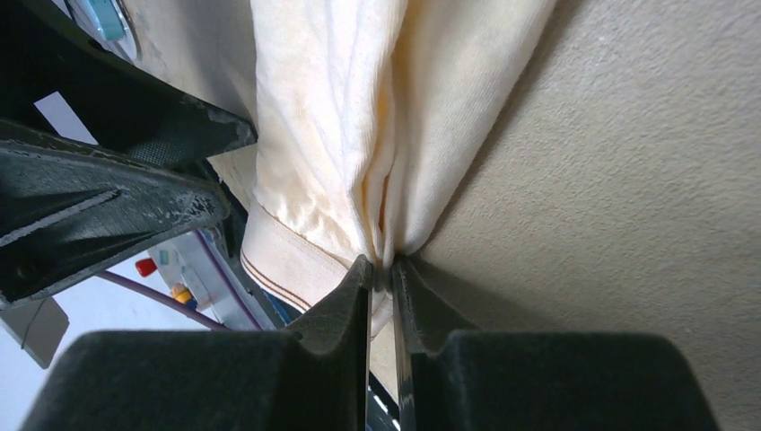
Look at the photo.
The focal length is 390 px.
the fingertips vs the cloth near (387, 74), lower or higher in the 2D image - lower
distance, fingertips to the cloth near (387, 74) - 7.6 centimetres
